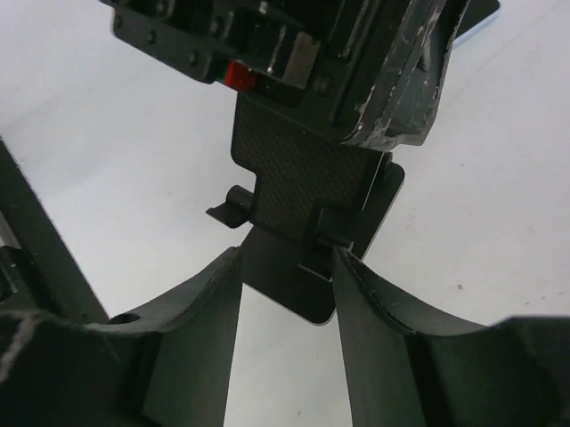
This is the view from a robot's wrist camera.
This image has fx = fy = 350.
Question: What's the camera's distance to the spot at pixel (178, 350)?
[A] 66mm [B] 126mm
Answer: [A] 66mm

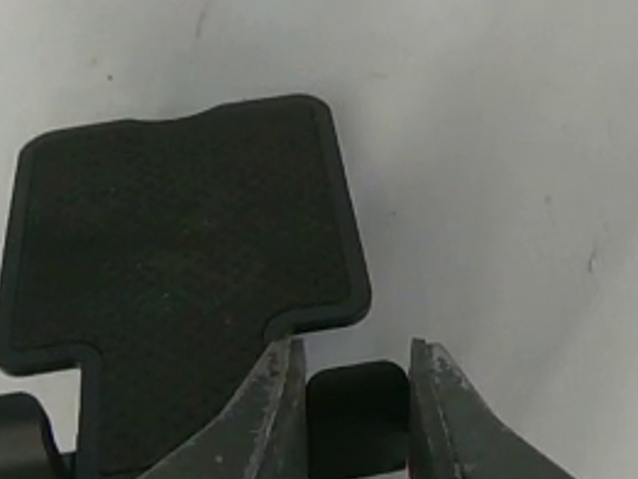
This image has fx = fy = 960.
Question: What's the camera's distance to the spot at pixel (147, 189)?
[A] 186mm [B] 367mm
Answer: [A] 186mm

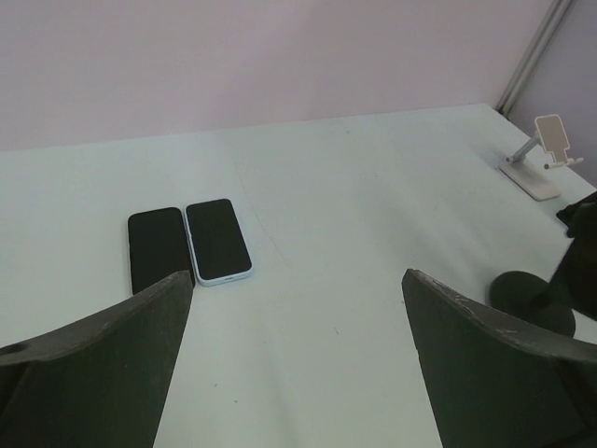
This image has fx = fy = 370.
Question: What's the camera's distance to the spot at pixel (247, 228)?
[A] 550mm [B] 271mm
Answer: [A] 550mm

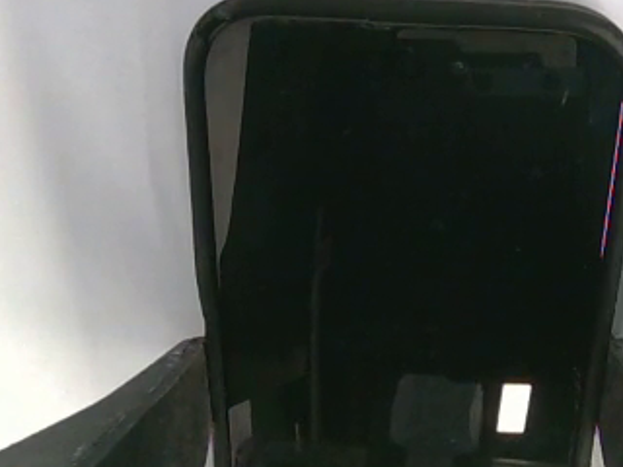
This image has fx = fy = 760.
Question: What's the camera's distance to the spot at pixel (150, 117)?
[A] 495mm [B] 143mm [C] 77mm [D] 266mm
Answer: [B] 143mm

